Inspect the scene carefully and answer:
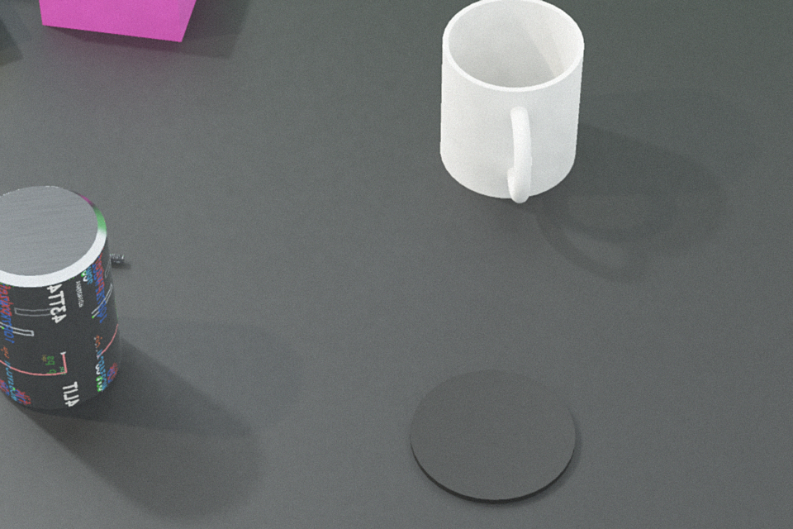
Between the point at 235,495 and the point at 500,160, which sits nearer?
the point at 235,495

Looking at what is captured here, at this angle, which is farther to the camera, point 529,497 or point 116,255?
point 116,255

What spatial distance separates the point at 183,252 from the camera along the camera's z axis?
142.1 centimetres

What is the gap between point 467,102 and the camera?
4.613ft

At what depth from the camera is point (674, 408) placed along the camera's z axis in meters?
1.341

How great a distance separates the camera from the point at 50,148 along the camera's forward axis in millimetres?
1479

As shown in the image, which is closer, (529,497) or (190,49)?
(529,497)

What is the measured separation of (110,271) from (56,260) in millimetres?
44

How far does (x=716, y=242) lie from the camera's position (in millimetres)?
1427

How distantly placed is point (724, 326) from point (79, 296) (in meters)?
0.372

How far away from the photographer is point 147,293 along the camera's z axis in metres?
1.399

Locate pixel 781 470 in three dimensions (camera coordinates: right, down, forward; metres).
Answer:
(0.210, 0.113, 1.312)

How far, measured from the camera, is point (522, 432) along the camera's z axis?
1324 millimetres

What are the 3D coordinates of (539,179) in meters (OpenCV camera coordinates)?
(0.086, -0.051, 1.445)

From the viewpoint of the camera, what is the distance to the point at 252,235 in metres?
1.430

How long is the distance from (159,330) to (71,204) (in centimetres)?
11.7

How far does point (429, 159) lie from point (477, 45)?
7.6cm

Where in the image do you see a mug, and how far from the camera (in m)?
(510, 121), 1.404 m
